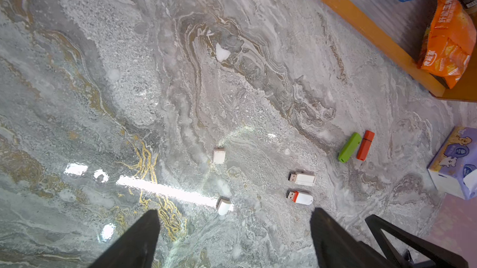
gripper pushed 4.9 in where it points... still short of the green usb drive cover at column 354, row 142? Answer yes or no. Yes
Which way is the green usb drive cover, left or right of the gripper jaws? Right, that's it.
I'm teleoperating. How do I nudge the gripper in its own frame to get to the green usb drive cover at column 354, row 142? The gripper should go 8.6 in to the right, 4.0 in down and 8.4 in forward.
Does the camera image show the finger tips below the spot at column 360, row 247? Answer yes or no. No.
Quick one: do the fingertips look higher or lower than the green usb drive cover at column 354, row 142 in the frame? The fingertips are lower in the frame.
